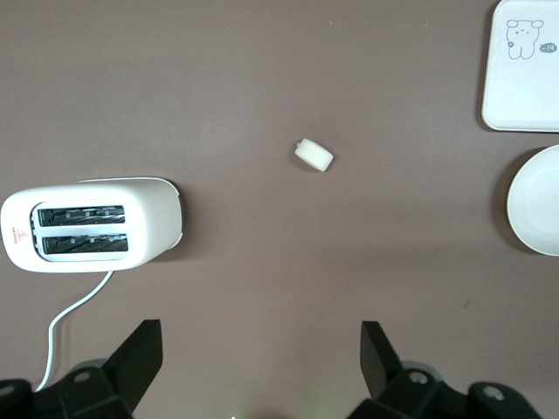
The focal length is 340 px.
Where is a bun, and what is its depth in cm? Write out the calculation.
Pixel: (314, 154)
Opposite edges: (297, 144), (329, 164)
Span in pixels = sqrt((329 - 297)^2 + (164 - 144)^2) = 38 px
Physical span ≈ 6.7 cm
Distance = focal length * physical span / span in pixels = 340 * 6.7 / 38 = 59.9 cm
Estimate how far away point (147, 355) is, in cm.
13.7
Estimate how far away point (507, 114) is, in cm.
59.4
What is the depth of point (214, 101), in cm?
61.0
